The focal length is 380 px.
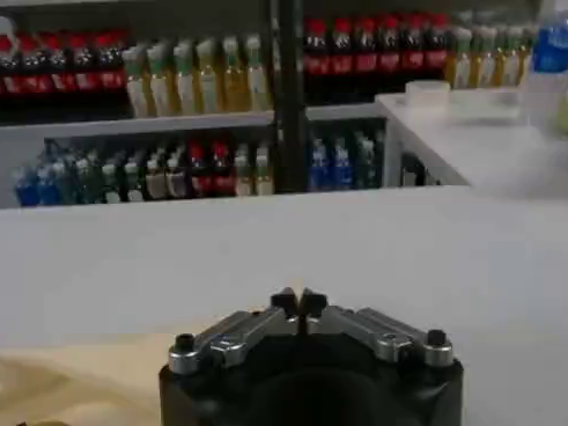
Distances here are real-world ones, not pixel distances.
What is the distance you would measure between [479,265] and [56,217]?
1.528ft

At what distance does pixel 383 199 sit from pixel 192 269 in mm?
240

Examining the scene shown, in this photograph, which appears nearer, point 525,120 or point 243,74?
point 525,120

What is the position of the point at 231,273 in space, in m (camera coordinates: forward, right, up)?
(0.343, -0.046, -0.054)

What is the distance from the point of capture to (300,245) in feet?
1.242

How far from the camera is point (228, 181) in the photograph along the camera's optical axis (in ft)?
4.132

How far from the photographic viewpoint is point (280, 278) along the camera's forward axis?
33.4 centimetres

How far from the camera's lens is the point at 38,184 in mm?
1257

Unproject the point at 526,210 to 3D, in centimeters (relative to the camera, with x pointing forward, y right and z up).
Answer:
(42.2, 27.2, 0.3)

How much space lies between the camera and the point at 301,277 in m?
0.334

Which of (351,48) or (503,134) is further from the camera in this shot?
(351,48)

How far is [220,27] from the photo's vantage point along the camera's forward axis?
54.13 inches

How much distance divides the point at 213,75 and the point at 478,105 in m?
0.722

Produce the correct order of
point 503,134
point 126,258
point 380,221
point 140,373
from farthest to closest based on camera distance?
point 503,134, point 380,221, point 126,258, point 140,373

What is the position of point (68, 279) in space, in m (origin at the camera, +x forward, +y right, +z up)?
(0.346, -0.195, -0.060)

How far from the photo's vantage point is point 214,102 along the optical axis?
116.7 centimetres

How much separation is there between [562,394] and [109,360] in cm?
28.1

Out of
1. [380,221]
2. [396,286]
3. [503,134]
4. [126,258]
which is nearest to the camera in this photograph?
[396,286]

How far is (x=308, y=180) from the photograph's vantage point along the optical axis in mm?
1234

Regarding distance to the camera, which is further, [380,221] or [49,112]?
[49,112]

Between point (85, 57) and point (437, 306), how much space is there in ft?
3.928

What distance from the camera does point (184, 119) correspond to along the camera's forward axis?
1.153 meters

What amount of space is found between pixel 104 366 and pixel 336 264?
0.200m
